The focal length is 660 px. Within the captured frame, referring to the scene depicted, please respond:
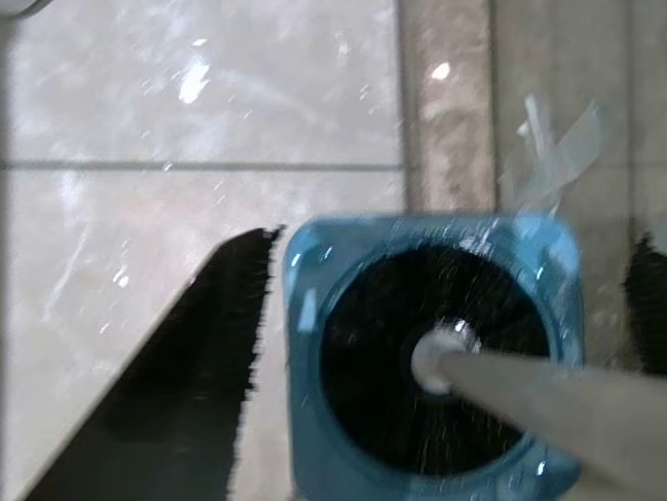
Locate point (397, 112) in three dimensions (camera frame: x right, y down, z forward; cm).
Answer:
(4.0, -8.4, 40.7)

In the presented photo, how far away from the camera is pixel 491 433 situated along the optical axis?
0.222 metres

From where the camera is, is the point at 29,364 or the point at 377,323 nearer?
the point at 377,323

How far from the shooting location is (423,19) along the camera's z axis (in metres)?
0.368

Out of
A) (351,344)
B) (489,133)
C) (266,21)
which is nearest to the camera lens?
(351,344)

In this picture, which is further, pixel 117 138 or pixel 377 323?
pixel 117 138

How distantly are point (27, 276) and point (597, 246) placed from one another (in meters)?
0.333

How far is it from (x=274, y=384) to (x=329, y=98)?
0.574 ft

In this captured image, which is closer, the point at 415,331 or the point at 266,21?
the point at 415,331

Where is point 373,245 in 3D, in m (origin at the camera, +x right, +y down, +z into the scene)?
(0.014, -0.002, 0.222)

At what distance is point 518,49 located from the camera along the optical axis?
0.400 metres

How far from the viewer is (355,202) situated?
402mm

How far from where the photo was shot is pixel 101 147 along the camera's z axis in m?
0.387

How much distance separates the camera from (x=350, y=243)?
8.71 inches

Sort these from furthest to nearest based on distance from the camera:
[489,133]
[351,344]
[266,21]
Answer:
[266,21] → [489,133] → [351,344]

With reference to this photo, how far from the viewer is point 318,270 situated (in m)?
0.221

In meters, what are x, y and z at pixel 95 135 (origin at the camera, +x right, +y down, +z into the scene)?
(-0.133, -0.064, 0.387)

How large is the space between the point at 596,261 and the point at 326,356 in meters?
0.240

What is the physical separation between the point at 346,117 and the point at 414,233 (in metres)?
0.197

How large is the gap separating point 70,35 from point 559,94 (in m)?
0.285

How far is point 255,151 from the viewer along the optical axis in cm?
39.7

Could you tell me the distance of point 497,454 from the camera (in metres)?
0.220

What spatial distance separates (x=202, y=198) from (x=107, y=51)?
0.096 meters
